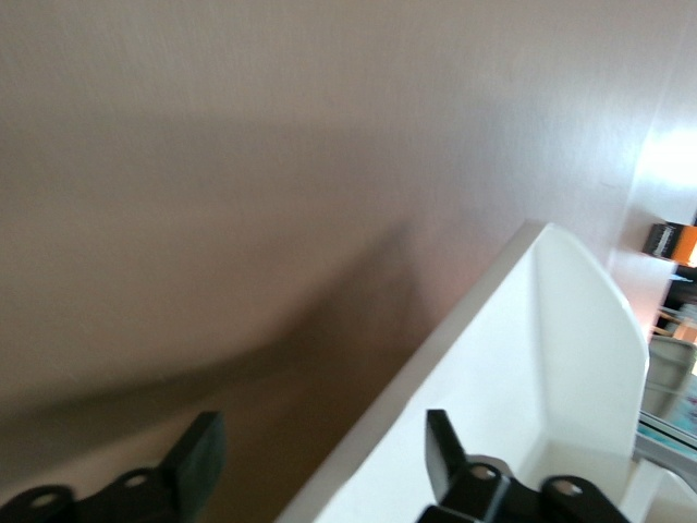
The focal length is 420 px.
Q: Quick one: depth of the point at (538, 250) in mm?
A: Roughly 247 millimetres.
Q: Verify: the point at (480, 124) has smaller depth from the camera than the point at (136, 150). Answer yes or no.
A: No.
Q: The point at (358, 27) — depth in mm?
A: Roughly 194 millimetres.
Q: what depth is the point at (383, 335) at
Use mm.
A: Roughly 280 millimetres.
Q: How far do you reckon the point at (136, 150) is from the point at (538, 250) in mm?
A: Roughly 213 millimetres.
